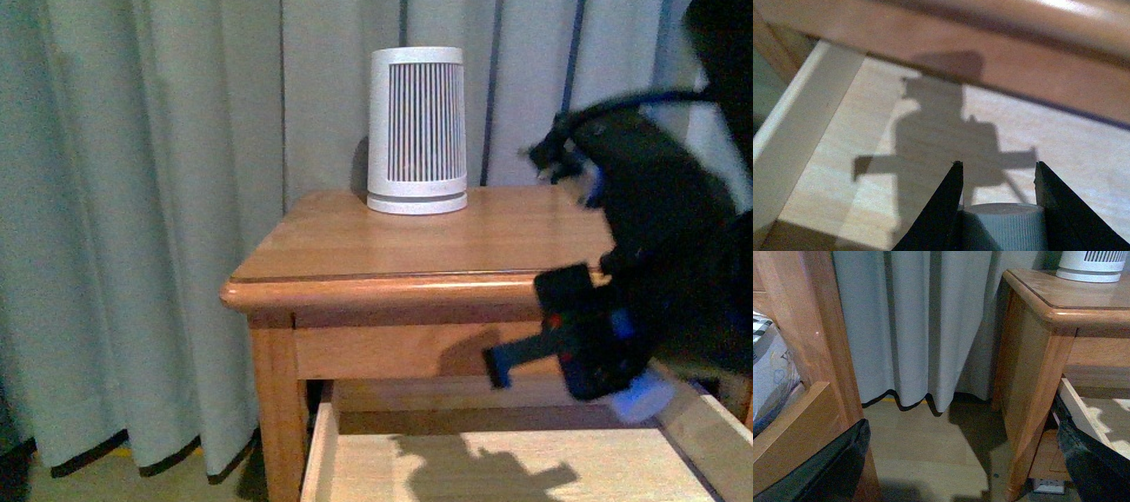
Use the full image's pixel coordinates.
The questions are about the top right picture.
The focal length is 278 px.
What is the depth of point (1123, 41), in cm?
11.8
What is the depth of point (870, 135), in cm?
29.4
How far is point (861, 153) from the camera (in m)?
0.28
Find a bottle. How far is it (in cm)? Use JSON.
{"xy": [1002, 236], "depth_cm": 7.4}
